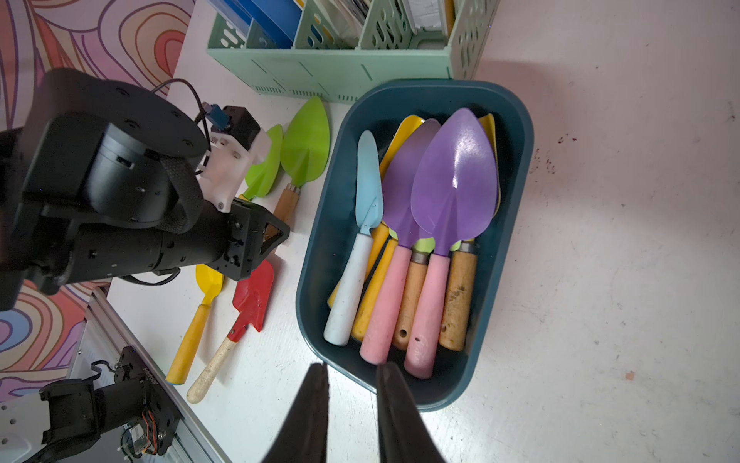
### The dark teal storage box at pixel (428, 98) closer than 21 inches to the fingertips? Return JSON.
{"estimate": true}

